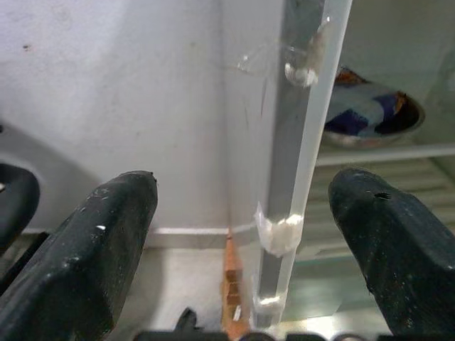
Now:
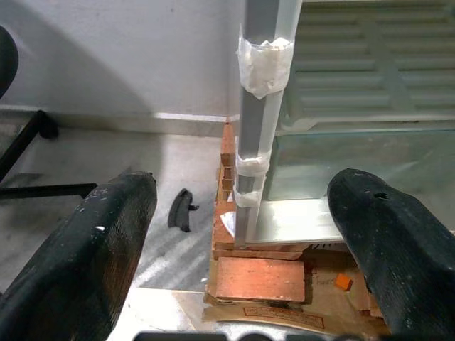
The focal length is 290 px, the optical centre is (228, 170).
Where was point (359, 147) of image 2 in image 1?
hidden
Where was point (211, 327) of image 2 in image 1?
out of view
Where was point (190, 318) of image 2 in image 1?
out of view
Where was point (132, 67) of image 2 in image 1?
hidden
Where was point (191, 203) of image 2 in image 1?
[196, 324]
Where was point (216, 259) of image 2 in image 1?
out of view
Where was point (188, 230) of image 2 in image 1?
out of view
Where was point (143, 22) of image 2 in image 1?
[151, 154]
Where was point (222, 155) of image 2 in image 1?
[226, 270]
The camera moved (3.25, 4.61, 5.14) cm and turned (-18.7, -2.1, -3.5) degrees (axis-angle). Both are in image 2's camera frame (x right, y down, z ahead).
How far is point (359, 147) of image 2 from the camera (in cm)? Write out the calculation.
In image 1: hidden, so can't triangulate
Estimated depth ≈ 42.3 cm
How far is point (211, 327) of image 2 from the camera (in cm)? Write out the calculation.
In image 1: out of view, so can't triangulate
Estimated depth ≈ 70.4 cm
